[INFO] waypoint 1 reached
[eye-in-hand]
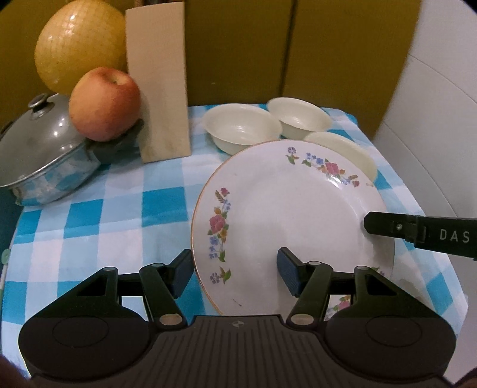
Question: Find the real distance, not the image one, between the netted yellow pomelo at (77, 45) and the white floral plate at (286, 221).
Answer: 30.0 centimeters

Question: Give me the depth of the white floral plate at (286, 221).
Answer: 17.5 centimeters

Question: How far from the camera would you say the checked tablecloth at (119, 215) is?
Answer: 24.0 centimeters

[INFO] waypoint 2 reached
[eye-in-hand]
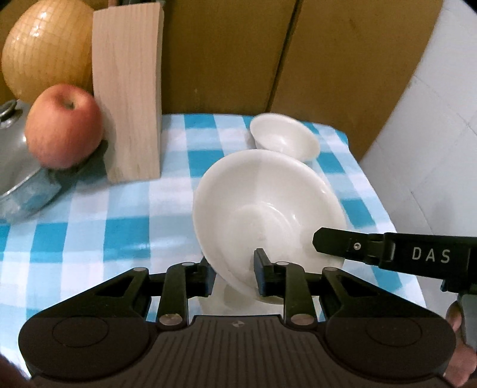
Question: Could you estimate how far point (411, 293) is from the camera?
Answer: 25.4 centimeters

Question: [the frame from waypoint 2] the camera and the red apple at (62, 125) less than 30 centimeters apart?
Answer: yep

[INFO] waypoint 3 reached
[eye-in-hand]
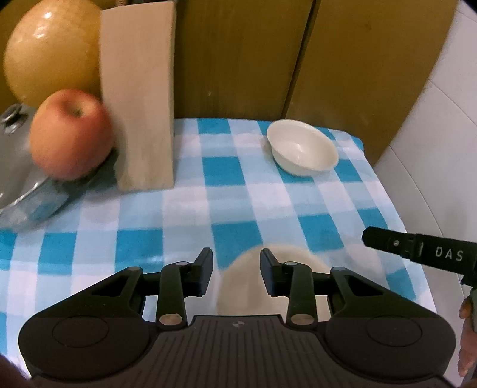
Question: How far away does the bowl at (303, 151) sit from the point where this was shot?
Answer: 35.5 centimeters

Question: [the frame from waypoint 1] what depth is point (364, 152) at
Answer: 30.1 centimeters

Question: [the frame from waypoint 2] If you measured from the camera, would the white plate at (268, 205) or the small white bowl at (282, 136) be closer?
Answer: the white plate

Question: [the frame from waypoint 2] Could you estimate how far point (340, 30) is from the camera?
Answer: 28.5 centimeters

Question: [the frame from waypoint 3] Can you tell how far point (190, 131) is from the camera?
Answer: 35.0 centimeters

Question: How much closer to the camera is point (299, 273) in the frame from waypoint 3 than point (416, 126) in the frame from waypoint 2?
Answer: 31.9 centimeters

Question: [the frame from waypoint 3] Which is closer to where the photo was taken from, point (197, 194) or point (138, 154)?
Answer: point (138, 154)

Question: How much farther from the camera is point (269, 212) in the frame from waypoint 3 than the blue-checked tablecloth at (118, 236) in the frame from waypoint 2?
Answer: 5.6 centimeters

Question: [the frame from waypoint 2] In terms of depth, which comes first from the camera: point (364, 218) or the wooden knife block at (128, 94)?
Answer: the wooden knife block at (128, 94)

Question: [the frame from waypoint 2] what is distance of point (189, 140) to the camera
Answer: 34.0 centimeters

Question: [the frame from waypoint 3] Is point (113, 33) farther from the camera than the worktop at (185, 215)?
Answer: nope

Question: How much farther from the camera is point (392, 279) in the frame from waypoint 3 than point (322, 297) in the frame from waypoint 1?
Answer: 17.8 centimeters

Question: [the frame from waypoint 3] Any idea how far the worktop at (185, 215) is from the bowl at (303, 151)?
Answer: 22.0 centimeters

